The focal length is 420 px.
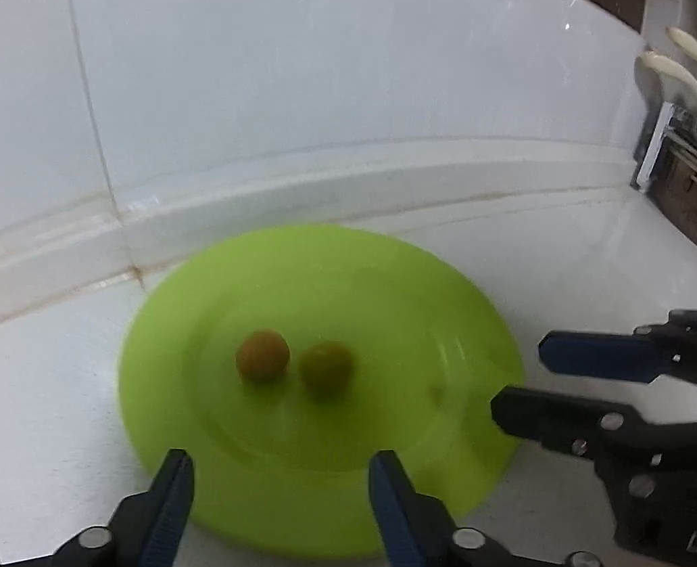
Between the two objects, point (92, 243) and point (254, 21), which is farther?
point (92, 243)

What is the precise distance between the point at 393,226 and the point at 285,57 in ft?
0.529

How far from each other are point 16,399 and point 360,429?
0.671 ft

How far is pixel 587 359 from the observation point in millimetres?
151

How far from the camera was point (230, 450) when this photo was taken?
0.567ft

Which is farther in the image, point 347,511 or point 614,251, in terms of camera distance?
point 614,251

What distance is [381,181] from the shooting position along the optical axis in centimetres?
34.0

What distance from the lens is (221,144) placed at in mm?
268

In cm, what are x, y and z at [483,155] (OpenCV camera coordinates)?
(13.5, -12.8, 38.3)

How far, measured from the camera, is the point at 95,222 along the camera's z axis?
245 millimetres

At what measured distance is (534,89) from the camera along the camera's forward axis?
0.371 meters

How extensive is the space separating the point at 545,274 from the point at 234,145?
26.3cm

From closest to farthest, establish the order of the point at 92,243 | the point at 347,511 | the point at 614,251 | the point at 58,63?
the point at 347,511 < the point at 58,63 < the point at 92,243 < the point at 614,251

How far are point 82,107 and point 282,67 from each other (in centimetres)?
13.2

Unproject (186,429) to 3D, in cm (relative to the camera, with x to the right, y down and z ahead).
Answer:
(-7.5, 6.7, 17.3)

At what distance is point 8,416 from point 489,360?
0.932ft

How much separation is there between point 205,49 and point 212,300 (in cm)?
16.1

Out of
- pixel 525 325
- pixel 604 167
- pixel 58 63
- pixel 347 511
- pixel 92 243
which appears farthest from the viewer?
pixel 604 167

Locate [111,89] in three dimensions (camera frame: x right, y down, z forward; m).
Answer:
(-0.135, -0.126, 0.205)

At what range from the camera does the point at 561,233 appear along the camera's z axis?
0.387 metres

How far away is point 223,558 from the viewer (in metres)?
0.142

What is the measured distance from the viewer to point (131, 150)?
0.774 feet

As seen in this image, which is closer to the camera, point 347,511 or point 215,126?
point 347,511
